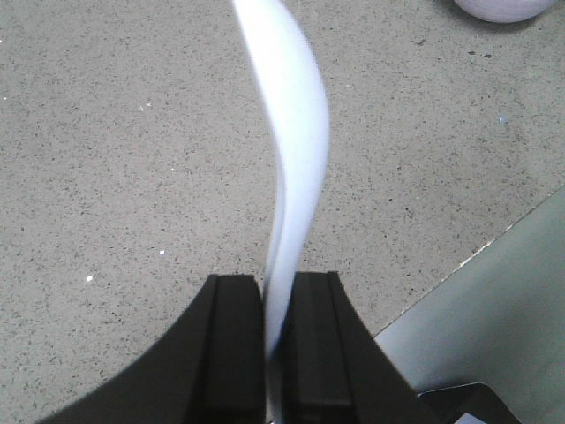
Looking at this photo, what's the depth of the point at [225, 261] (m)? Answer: 0.359 metres
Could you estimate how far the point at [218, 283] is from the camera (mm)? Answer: 105 millimetres
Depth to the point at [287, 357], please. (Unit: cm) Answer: 8.8 centimetres
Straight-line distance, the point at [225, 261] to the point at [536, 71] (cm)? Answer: 38.0 centimetres
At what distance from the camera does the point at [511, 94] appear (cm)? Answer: 44.6 centimetres
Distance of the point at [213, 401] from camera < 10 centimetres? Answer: Yes
